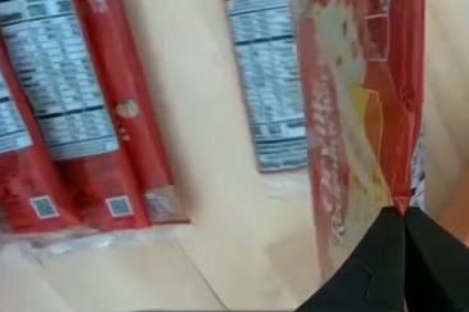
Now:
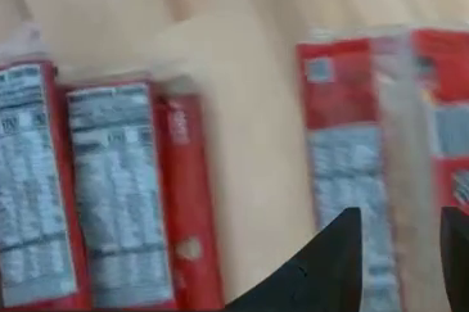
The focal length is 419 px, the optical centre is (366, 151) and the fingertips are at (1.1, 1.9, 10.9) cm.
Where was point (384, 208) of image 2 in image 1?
[298, 70]
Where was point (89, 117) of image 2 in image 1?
out of view
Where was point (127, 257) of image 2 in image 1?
[72, 117]
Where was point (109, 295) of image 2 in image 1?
[63, 148]
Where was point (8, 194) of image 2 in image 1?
out of view
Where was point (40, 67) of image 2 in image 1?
out of view
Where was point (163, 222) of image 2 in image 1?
[99, 86]
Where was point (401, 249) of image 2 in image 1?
[315, 105]
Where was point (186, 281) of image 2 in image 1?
[129, 135]
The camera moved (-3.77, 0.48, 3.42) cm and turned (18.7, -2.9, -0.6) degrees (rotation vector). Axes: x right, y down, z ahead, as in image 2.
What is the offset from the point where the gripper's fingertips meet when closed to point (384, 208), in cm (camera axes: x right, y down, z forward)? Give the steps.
In image 1: (298, 70)
Lens distortion: small
With the camera's turn undone = (298, 70) rotated by (-18.7, 2.9, 0.6) degrees = (320, 208)
Shift in x = 320 − 384 = -64 px
Pixels from centre = 320 − 366 = -46 px
Depth = (focal length × move right − pixels from centre × move ahead) / shift = (419 × (-3.77) − (-46) × 3.42) / (-64) = (-1579.63 − (-157.32)) / (-64) = -1422.31 / (-64) = 22.2 cm
Right of the camera = (x − centre x) × depth / focal length = (384 − 366) × 22.2 / 419 = 1.0 cm
Down from the camera = (y − centre y) × depth / focal length = (208 − 151) × 22.2 / 419 = 3.0 cm
Offset = (right, down, depth) − fingertips = (1.0, 3.0, 22.2) − (1.1, 1.9, 10.9) = (-0.1, 1.1, 11.3) cm
Would closing now pinch that exact spot? no
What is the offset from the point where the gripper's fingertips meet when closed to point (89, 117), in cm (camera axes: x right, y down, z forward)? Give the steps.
In image 1: out of view, so can't triangulate
Depth by eye ≈ 20.6 cm
Right of the camera ≈ -13.8 cm
Down from the camera ≈ -1.7 cm
Offset = (right, down, depth) − fingertips = (-13.8, -1.7, 20.6) − (1.1, 1.9, 10.9) = (-14.9, -3.6, 9.7) cm
Would closing now pinch that exact spot? no
